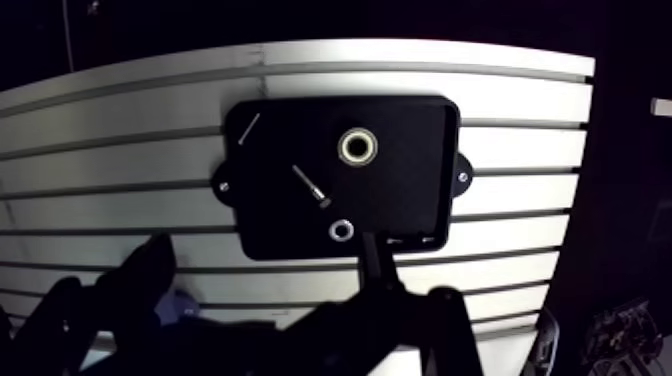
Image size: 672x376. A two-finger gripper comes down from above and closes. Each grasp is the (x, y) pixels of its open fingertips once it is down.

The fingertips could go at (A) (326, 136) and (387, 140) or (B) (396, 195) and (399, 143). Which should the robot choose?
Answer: A

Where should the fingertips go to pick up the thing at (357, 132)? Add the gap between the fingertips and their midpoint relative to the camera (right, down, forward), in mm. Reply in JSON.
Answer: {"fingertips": [[327, 154], [386, 134]], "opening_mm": 55, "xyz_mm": [21, -47, 332]}

